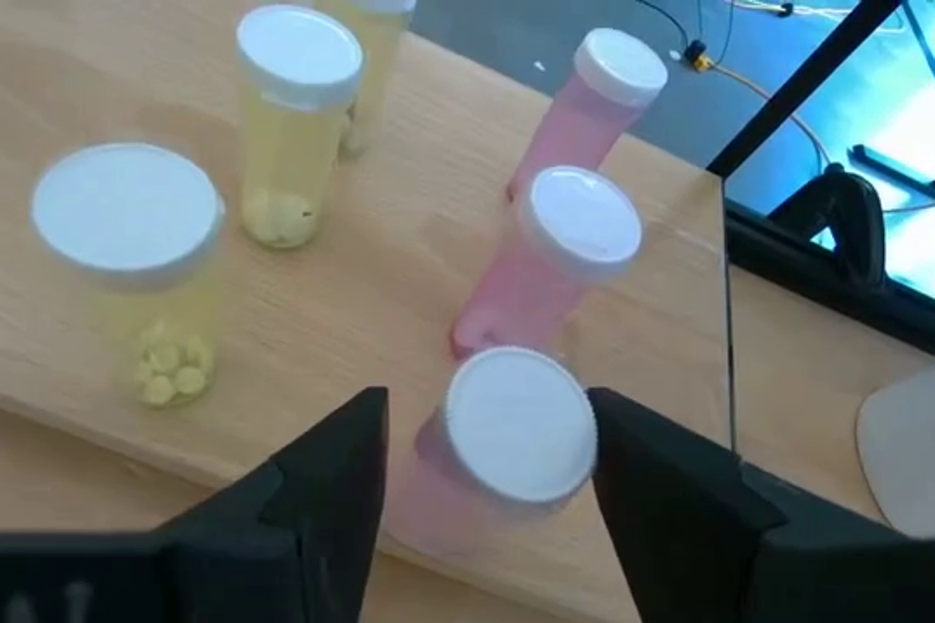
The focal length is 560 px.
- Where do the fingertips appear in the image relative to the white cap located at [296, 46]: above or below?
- Below.
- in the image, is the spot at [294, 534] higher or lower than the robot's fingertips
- Lower.
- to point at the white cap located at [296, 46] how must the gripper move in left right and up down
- 40 millimetres to the left; 65 millimetres up.
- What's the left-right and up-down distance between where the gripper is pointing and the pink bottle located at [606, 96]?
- 39 millimetres to the right; 56 millimetres up.
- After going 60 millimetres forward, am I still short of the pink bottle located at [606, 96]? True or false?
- True.
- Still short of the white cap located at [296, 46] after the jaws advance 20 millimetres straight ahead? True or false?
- True.
